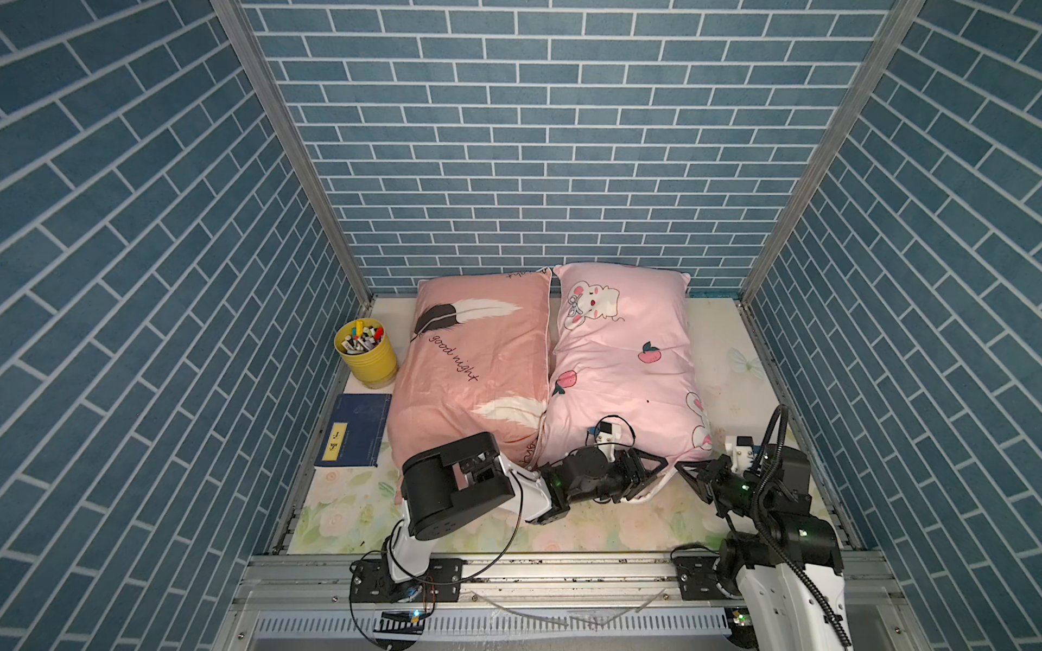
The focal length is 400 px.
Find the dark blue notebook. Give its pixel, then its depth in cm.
(352, 437), 92.9 cm
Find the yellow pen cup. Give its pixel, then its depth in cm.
(363, 343), 94.5 cm
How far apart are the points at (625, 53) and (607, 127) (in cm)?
14.1
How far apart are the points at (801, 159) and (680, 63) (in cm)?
39.1
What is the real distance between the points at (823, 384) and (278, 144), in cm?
134.8
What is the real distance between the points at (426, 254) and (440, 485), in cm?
80.8
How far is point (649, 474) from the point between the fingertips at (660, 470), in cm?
7.3
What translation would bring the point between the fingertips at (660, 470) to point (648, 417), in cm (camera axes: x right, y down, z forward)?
-1.1, -9.3, 5.1
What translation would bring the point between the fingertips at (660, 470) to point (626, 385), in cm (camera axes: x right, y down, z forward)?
-4.8, -15.5, 9.2
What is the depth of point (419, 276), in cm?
121.7
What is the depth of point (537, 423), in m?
0.885
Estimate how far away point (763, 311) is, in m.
1.200
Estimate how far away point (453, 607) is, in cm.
72.7
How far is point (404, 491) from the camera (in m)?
0.520
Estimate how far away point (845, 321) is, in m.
0.869
